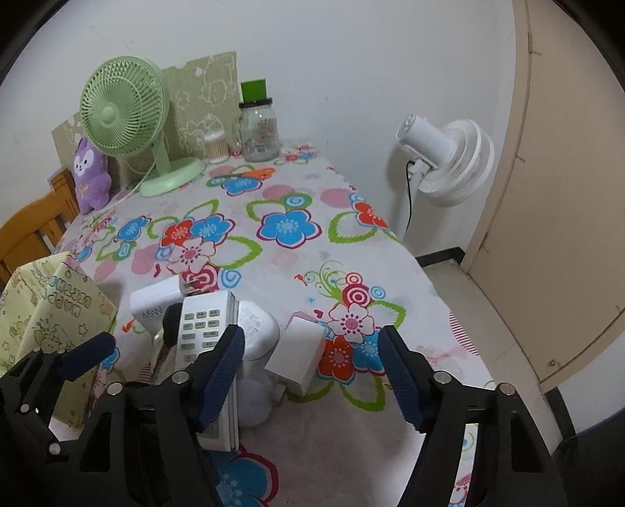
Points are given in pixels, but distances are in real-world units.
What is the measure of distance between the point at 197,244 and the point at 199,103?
43.2 centimetres

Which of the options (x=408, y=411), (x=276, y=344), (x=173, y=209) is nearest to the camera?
(x=408, y=411)

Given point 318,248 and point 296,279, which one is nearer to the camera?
point 296,279

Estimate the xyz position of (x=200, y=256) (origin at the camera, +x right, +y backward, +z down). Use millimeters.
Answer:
(-130, -266, -12)

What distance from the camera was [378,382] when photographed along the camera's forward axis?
162mm

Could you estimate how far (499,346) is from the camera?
2.791 ft

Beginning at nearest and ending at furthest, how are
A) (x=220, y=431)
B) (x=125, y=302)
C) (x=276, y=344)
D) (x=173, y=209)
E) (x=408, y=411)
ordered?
(x=408, y=411), (x=220, y=431), (x=276, y=344), (x=125, y=302), (x=173, y=209)

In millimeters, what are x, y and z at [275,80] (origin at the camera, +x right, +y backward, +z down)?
(-87, -463, -467)

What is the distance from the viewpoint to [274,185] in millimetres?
391

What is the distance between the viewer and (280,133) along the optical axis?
57.0 cm

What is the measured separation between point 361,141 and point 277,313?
628mm

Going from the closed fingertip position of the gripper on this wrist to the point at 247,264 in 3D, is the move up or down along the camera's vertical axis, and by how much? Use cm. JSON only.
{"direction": "up", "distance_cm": 3.9}

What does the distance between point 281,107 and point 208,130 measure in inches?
7.77

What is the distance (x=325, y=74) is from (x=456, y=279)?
46.03 inches

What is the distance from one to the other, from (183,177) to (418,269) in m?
0.476

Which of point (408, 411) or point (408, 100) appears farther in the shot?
point (408, 100)

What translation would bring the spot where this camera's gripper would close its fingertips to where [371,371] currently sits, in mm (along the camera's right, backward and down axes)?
(46, -40, 44)

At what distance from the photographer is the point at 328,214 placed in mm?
319

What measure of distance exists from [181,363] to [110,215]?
46.6 centimetres

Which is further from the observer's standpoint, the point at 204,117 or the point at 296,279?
the point at 204,117

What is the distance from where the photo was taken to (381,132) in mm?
630

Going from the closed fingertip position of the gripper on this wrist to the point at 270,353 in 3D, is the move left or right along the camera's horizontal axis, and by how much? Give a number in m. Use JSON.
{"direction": "left", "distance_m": 0.033}

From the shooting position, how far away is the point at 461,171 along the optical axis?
0.473 metres

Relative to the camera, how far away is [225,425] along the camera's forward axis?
0.119 meters

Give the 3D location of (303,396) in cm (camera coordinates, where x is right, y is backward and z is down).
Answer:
(-0.5, -15.6, 9.3)

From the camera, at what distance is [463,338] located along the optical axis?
0.587ft

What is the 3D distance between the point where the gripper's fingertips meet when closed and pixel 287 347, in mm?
31
